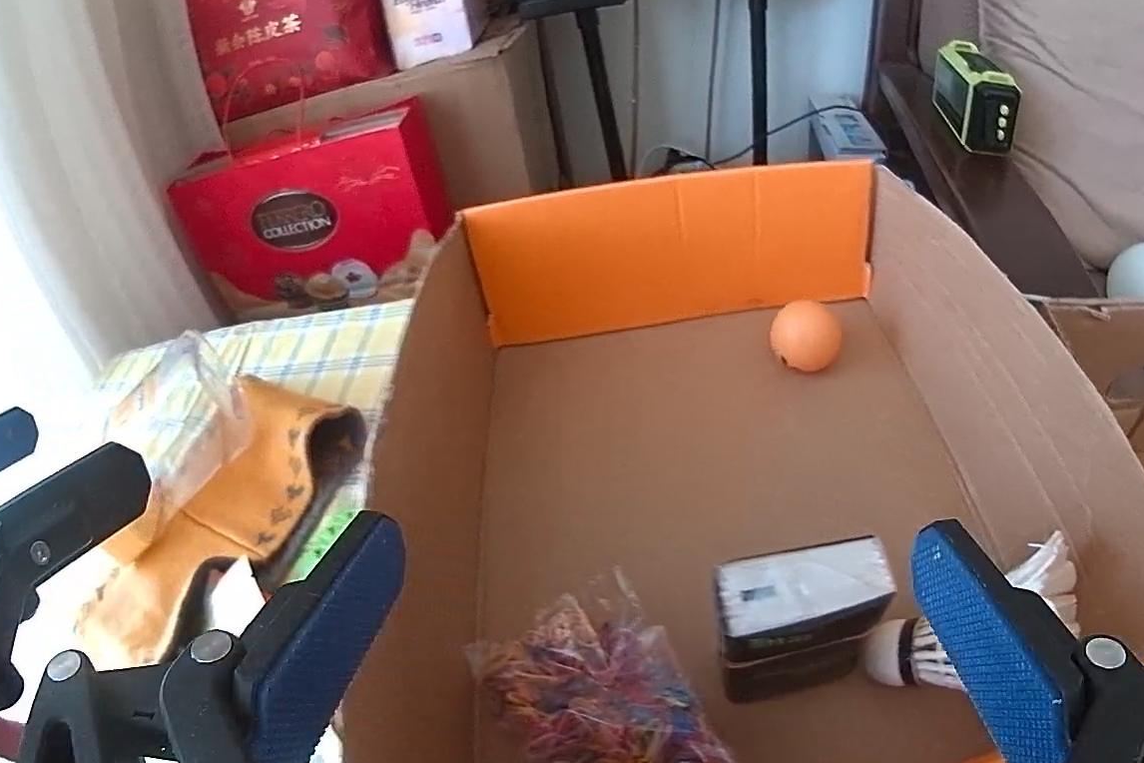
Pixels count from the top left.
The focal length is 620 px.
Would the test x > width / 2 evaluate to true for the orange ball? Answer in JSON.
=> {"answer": "yes"}
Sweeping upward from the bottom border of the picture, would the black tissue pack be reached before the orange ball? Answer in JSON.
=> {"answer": "yes"}
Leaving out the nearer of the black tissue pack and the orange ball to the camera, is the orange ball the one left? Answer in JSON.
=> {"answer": "yes"}
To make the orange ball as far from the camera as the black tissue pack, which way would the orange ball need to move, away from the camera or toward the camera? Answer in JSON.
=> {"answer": "toward the camera"}
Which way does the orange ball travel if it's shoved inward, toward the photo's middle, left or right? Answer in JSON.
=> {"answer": "left"}
